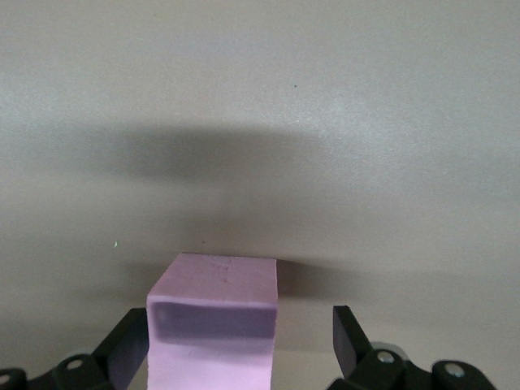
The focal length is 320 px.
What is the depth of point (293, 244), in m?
0.200
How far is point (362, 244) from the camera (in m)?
0.198
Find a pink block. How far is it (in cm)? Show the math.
Location: (212, 306)
Endpoints: (148, 321), (275, 321)
Size in pixels = 275 - 148 = 127 px
Real size ≈ 6.1 cm
Depth = focal length × real size / size in pixels = 320 × 6.1 / 127 = 15.4 cm
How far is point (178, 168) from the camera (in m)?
0.195
